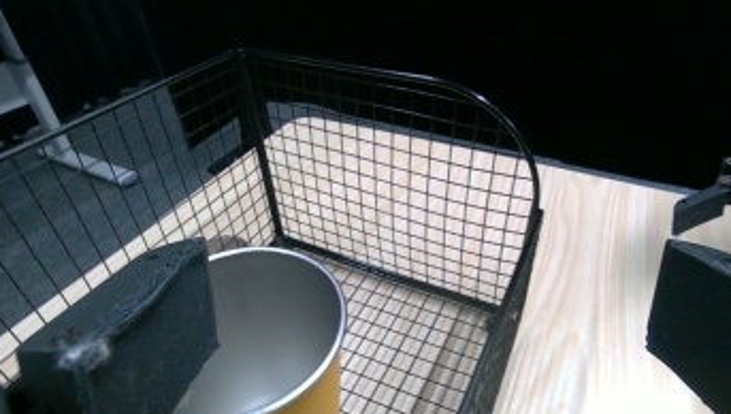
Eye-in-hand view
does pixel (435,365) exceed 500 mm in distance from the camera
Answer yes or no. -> No.
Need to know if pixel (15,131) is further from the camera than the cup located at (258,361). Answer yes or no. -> Yes.
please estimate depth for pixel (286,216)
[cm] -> 43.3 cm.
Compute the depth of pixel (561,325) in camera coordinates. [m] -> 0.315 m.
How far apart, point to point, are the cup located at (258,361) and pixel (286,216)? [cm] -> 21.2 cm.
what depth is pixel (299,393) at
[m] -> 0.148 m.
